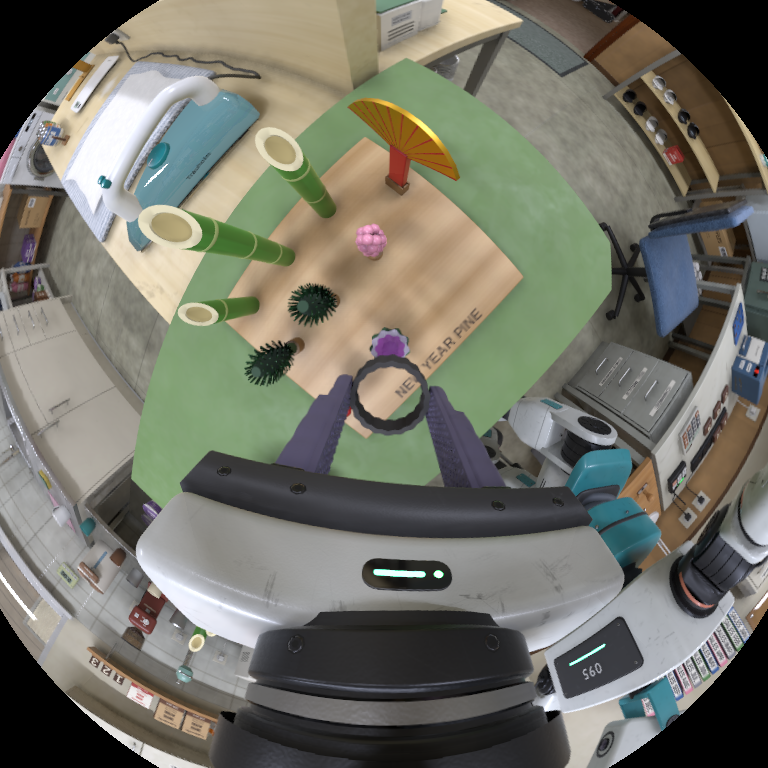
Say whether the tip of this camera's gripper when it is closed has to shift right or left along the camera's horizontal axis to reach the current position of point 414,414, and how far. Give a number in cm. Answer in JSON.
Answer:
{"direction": "right", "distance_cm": 2.0}

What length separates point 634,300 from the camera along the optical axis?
1063 mm

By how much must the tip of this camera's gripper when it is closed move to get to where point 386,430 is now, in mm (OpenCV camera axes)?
(-2, 27, -5)

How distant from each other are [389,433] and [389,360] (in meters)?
0.057

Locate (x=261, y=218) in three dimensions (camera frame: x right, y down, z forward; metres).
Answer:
(-0.145, -0.196, 0.253)

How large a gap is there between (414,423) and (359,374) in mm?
55

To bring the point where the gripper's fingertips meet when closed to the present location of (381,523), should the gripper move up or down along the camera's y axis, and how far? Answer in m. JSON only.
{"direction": "down", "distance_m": 0.026}

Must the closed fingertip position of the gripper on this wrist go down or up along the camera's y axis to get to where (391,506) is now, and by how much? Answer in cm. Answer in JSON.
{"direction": "down", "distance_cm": 2.5}

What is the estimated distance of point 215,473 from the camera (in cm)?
6.5

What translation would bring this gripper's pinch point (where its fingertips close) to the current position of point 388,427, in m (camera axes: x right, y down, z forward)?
(-0.001, 0.026, -0.001)

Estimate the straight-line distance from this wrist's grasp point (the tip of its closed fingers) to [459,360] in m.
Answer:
0.138

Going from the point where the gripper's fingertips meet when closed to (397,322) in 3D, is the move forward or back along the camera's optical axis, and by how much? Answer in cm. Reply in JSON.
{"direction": "forward", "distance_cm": 8.0}

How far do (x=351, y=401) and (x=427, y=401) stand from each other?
56mm

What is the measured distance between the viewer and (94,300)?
3.465 ft

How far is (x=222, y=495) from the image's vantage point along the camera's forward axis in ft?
0.191

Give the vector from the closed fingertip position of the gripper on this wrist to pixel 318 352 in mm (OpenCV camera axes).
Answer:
(-79, -44, 92)

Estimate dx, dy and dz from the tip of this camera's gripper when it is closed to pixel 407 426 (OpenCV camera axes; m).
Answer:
(0.013, 0.024, -0.007)

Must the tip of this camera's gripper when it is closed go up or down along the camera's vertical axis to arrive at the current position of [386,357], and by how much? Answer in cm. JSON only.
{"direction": "up", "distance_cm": 2.8}

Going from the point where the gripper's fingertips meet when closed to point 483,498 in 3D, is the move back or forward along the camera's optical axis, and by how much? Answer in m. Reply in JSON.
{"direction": "back", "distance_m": 0.135}

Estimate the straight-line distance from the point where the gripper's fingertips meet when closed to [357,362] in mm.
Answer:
107
